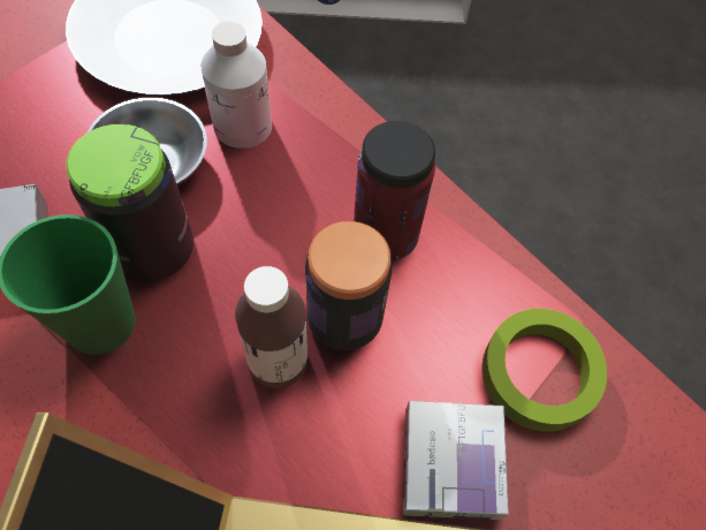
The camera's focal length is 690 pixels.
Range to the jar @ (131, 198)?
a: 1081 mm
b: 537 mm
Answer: b
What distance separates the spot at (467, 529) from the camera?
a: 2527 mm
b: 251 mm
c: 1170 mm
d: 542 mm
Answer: d
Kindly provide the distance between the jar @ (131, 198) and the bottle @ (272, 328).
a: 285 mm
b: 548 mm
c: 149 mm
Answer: c
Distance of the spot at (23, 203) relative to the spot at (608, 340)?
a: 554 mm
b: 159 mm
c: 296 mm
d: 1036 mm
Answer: a
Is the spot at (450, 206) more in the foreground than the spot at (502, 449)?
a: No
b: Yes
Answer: a
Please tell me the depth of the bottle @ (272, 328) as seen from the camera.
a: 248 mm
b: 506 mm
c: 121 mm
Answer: b
